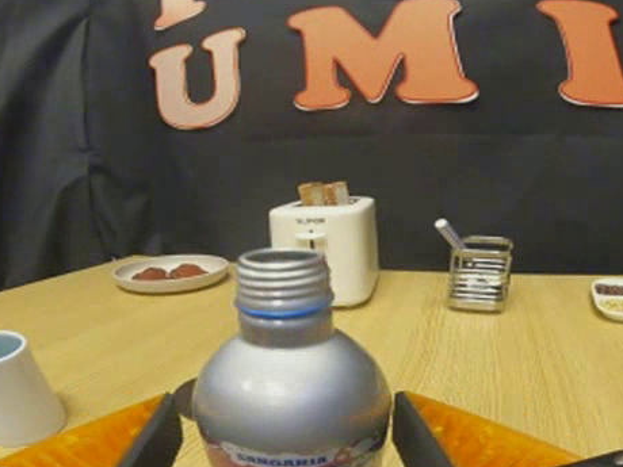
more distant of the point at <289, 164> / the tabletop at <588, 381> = point at <289, 164>
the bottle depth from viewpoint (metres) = 0.116
